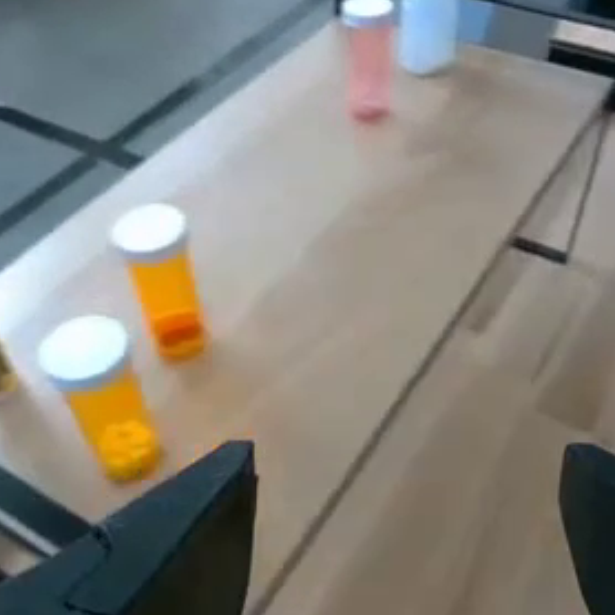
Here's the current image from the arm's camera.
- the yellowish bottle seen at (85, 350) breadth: 24 mm.
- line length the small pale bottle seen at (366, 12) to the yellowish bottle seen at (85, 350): 252 mm.
